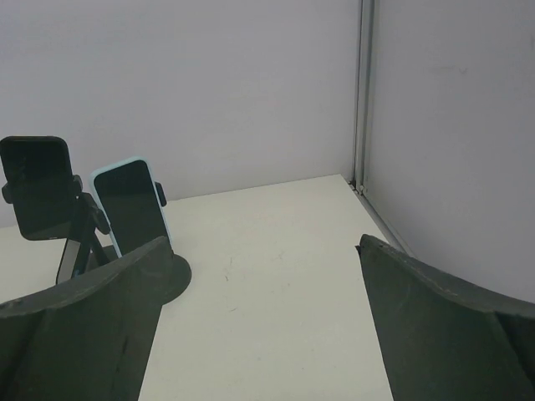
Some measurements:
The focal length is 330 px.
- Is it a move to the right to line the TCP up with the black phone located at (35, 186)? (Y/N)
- N
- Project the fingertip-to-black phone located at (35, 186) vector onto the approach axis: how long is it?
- 21.3cm
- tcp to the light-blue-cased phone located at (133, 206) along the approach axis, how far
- 18.3cm
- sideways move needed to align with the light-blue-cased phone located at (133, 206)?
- Left by 17.3cm
